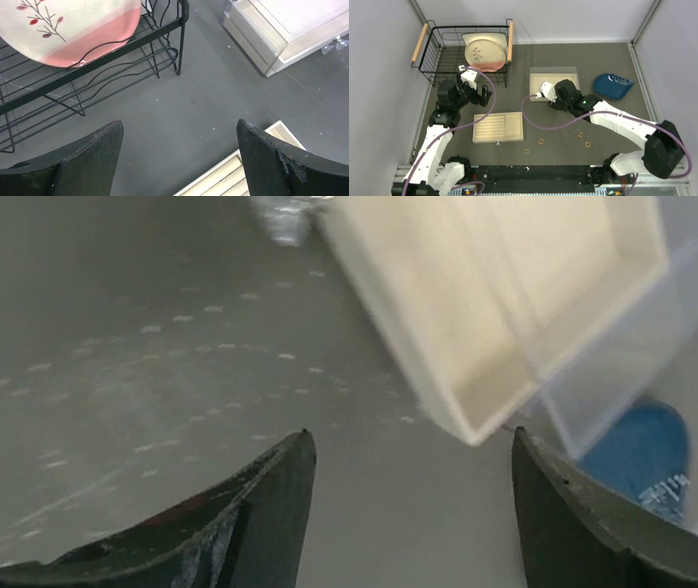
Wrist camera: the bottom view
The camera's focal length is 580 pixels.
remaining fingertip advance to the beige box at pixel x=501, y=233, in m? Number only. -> 0.124
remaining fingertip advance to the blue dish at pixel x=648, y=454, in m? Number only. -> 0.130
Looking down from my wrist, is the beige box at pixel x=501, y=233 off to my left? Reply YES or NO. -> NO.
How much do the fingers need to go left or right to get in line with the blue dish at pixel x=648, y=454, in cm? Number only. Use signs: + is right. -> 15.9
